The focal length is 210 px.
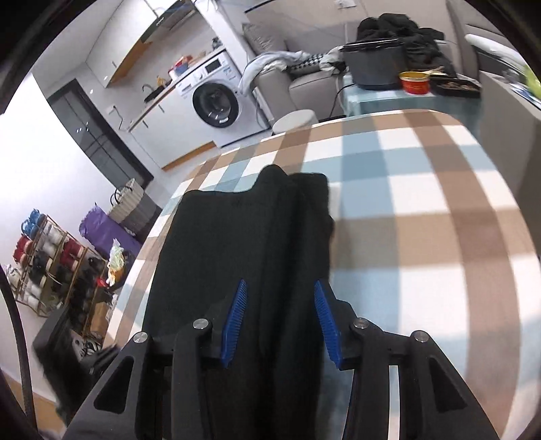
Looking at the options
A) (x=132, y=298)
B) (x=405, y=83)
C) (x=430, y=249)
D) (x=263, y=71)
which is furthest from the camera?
(x=263, y=71)

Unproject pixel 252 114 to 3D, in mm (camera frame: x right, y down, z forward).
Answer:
(-251, -1112, 1703)

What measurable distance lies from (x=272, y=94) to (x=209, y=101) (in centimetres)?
76.1

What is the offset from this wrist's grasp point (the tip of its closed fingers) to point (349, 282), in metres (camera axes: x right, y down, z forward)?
(0.063, 0.009, 0.049)

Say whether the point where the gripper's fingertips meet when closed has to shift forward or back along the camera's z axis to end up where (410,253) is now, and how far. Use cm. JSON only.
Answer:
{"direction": "forward", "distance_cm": 3.8}

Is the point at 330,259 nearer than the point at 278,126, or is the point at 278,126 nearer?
the point at 330,259

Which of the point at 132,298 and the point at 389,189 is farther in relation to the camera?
the point at 132,298

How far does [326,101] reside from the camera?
1.198 meters

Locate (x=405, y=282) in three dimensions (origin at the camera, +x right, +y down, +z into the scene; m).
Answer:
(0.112, 0.044, 0.155)

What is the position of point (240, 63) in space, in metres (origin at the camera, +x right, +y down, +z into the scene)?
(-0.317, -1.412, 1.280)

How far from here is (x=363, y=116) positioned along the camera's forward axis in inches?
14.24

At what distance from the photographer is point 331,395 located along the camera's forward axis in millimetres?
120

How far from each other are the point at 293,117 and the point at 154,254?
1.223 metres

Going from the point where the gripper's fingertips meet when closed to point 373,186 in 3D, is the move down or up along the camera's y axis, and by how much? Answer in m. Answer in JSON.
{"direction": "up", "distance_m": 0.096}

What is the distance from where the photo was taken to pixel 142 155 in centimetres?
235.2

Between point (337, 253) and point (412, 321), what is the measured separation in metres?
0.102

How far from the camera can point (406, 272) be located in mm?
159

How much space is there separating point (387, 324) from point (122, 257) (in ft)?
3.590

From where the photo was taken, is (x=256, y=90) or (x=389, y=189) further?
(x=256, y=90)

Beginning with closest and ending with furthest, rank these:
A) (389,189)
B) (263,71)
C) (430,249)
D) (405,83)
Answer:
(430,249), (389,189), (405,83), (263,71)

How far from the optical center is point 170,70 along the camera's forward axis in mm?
1491

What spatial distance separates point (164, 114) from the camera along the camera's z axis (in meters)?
1.854

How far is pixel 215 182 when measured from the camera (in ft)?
1.460

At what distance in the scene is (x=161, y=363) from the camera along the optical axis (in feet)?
0.205

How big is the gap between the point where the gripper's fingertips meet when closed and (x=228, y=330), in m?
0.058

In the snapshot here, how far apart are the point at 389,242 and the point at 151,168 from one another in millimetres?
3210

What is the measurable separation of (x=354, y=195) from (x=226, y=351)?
0.228m
